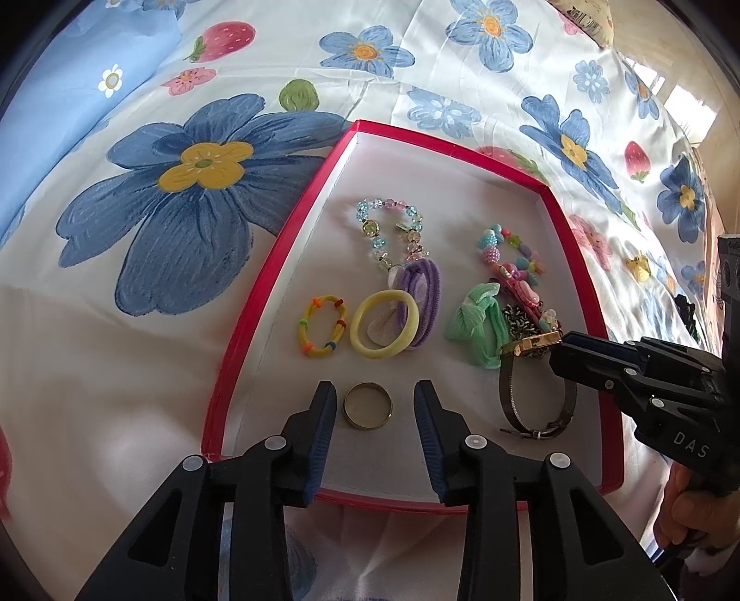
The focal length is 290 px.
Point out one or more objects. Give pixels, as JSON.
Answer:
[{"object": "small gold ring", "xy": [368, 406]}, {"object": "purple hair band", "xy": [423, 301]}]

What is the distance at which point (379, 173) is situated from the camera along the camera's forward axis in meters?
0.226

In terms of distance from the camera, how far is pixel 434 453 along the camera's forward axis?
0.276 feet

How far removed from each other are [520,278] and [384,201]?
117 millimetres

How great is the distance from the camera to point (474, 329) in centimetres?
15.9

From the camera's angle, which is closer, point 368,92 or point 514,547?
point 514,547

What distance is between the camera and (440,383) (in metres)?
0.148

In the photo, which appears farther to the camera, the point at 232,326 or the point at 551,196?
the point at 551,196

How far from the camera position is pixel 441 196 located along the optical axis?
0.227m

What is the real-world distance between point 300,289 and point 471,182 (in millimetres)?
200

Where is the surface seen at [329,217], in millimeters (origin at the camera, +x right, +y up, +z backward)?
(-30, 68, -189)

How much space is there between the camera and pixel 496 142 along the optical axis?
322 millimetres

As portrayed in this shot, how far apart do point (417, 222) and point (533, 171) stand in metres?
0.237

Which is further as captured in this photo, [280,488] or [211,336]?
[211,336]

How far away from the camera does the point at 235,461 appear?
75 millimetres

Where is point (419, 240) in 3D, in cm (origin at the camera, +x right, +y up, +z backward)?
(3.1, 5.3, -19.3)

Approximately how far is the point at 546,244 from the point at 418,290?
0.509 feet

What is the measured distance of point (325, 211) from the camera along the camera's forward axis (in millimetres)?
191
